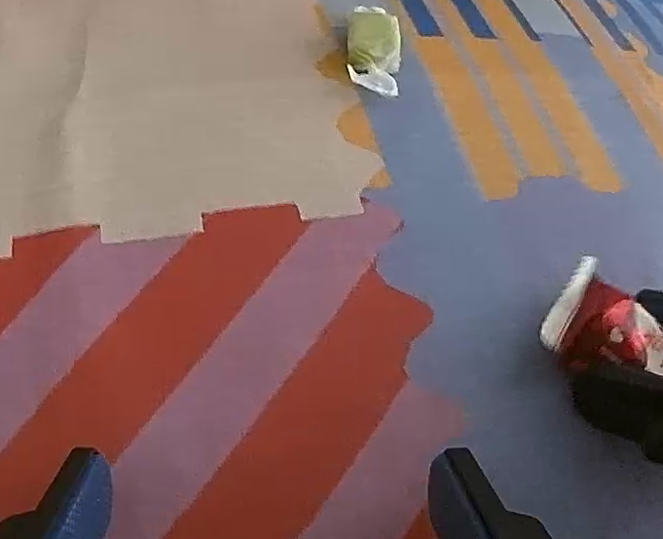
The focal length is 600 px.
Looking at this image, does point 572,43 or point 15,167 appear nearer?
point 15,167

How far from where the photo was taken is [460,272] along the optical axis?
0.523 ft

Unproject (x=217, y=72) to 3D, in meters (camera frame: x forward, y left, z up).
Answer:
(0.185, 0.036, 0.064)

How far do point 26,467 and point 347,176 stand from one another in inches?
4.50

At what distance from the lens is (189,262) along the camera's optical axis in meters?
0.149

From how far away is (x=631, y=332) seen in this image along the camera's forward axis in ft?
0.433

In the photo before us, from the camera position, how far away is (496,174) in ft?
0.588

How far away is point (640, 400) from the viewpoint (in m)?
0.121

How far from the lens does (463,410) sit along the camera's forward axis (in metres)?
0.140

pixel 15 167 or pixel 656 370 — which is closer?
pixel 656 370

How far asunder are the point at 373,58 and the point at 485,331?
94 millimetres

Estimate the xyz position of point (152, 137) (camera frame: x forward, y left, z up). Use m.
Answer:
(0.168, 0.052, 0.039)

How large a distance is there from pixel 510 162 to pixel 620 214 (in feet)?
0.135

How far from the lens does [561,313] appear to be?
0.141 m

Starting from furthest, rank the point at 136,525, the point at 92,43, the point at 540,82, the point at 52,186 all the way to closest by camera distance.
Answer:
the point at 540,82
the point at 92,43
the point at 52,186
the point at 136,525

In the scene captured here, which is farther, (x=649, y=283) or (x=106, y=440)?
(x=649, y=283)

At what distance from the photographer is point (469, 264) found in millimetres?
161

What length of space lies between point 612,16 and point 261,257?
0.711 feet

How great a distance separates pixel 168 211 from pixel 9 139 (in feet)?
0.196

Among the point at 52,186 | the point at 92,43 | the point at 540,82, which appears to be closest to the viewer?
the point at 52,186

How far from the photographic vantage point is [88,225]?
0.150 metres

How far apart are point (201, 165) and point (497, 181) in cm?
8.8

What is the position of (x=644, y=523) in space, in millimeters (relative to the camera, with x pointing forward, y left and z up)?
(130, -83, -64)
